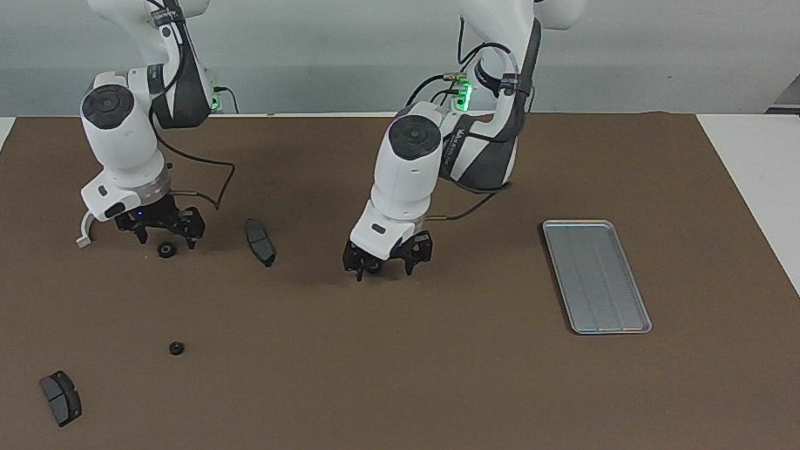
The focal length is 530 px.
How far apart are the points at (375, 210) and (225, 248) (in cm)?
37.3
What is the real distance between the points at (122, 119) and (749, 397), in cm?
106.5
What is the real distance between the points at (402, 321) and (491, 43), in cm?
48.1
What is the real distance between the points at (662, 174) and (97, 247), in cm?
118.2
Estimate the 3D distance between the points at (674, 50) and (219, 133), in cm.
167.2
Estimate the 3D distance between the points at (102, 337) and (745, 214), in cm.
127.5
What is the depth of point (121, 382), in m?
0.873
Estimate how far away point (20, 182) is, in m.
1.112
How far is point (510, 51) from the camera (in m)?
0.745
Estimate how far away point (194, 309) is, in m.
0.952
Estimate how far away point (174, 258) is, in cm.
101.3
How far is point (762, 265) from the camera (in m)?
1.033
